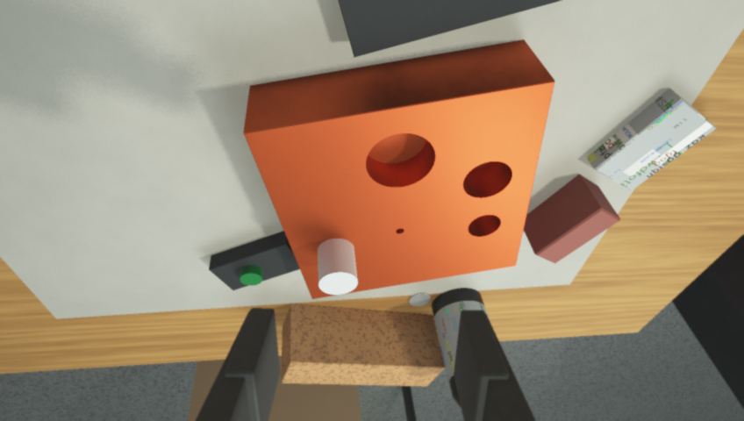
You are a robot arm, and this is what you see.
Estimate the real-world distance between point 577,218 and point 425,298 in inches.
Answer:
6.8 inches
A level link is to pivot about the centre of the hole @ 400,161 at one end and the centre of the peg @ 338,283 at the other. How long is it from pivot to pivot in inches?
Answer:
3.3 inches
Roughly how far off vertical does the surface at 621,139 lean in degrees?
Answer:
0°
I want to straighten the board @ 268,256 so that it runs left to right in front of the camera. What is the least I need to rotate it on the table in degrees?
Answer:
20°
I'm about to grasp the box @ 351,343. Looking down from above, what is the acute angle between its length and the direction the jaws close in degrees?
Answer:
18°
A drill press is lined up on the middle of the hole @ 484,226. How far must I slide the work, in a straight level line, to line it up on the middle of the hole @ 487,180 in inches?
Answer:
1.7 inches
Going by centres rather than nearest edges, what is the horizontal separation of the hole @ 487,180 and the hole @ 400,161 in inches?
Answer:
2.3 inches
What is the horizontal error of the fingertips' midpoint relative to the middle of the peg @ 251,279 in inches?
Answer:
7.1 inches
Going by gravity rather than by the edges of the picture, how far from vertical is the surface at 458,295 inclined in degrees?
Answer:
0°
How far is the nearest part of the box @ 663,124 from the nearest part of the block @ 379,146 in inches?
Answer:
2.4 inches
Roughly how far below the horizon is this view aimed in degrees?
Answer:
43°
